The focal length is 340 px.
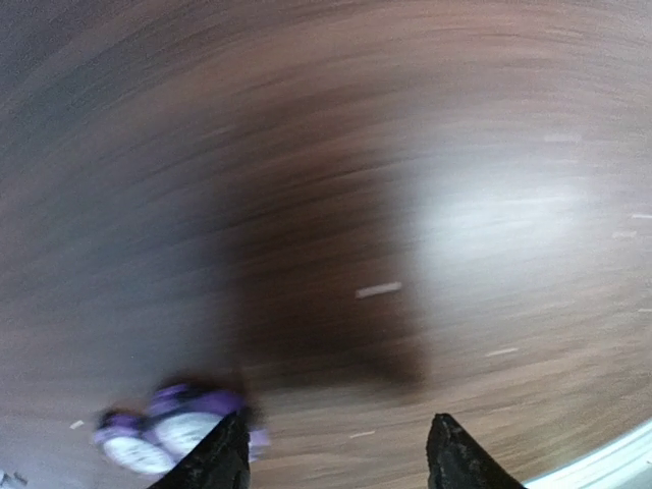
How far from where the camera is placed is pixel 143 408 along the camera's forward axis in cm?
10.0

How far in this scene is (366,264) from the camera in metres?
0.078

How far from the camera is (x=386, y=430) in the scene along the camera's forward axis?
10.9 cm

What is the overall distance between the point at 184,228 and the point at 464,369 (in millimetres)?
88

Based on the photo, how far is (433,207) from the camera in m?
0.072

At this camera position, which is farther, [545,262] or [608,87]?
[545,262]

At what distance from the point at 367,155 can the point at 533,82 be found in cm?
4.1

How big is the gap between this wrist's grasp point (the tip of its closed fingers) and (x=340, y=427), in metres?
0.015

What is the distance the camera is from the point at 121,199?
0.218 ft

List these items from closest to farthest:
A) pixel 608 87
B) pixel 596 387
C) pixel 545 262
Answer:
1. pixel 608 87
2. pixel 545 262
3. pixel 596 387

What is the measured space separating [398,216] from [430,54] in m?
0.035

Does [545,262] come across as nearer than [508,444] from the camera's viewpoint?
Yes

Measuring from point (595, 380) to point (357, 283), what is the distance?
12.1cm

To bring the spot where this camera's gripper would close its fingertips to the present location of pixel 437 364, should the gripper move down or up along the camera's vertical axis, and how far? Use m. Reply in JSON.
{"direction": "up", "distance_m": 0.021}

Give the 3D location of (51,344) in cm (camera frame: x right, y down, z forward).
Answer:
(-9.5, 3.0, 8.6)

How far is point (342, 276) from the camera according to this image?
0.259 feet

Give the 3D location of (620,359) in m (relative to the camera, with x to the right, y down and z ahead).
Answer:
(0.123, 0.045, 0.107)

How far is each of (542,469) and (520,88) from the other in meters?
0.203

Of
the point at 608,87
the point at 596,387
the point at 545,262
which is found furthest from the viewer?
the point at 596,387

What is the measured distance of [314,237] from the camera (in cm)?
7.4

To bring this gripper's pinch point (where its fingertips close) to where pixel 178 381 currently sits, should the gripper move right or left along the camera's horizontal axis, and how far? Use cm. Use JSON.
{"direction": "left", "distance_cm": 4.9}

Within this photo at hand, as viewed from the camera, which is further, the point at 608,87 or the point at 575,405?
the point at 575,405

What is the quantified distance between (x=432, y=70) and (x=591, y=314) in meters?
0.093

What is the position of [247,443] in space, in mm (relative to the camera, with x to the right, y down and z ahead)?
(-27, 58, 92)

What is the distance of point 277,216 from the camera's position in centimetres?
7.1

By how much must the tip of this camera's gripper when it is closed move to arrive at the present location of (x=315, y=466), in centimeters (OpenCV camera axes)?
(-0.9, 3.2, 2.6)

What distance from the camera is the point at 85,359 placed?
0.088 m
